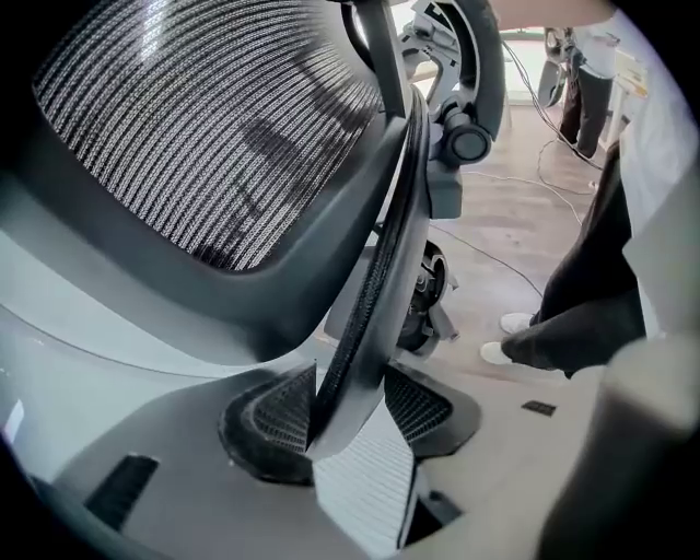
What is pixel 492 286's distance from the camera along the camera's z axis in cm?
80.0

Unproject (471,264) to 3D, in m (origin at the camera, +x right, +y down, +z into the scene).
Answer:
(0.761, -0.101, 0.911)

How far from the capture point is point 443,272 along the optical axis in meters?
0.326

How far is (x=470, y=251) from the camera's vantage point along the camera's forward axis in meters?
0.937

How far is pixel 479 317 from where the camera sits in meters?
0.792

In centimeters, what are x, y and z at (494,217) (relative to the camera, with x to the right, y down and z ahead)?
(99.8, -44.1, 89.8)

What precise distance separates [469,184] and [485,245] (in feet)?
1.963

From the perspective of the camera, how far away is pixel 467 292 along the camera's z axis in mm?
875

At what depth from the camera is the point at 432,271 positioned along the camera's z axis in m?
0.329

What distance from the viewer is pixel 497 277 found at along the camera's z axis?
799 mm

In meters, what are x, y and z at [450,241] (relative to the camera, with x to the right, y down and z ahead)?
(0.686, -0.273, 1.040)

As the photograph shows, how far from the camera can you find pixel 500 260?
81.3cm

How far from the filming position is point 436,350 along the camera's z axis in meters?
0.863
